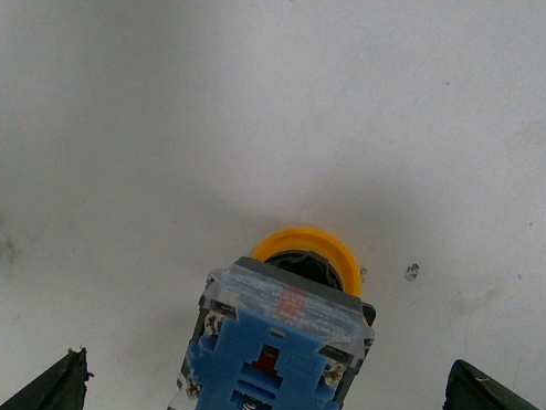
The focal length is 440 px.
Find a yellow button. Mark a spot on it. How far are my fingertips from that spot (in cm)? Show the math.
Where the fingertips would meet: pixel (260, 355), depth ≈ 10.2 cm
Yellow button: pixel (275, 361), depth ≈ 8.8 cm
Forward = object depth - fingertip depth = 8.8 - 10.2 = -1.4 cm
Right of the fingertips ≈ 0.2 cm
Down from the fingertips ≈ -0.2 cm
Straight-line distance = √(forward² + right² + down²) = √((-1.4)² + 0.2² + (-0.2)²) = 1.4 cm
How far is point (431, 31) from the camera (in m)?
0.128
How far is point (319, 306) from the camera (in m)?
0.098
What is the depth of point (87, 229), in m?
0.178
